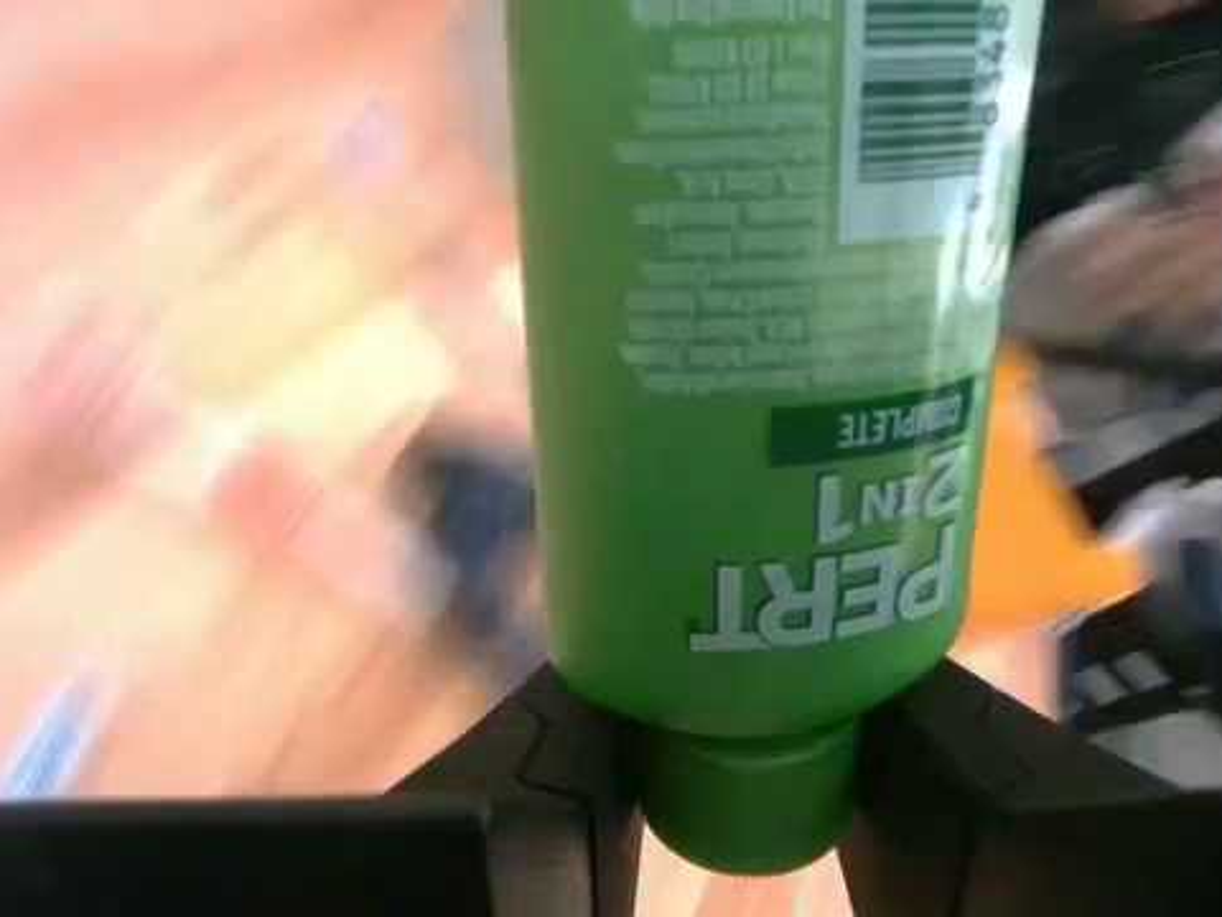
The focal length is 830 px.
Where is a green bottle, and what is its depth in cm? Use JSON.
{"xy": [765, 332], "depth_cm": 6.7}
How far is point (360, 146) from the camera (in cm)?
40.2
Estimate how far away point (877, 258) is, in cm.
6.7
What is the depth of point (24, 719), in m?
0.222
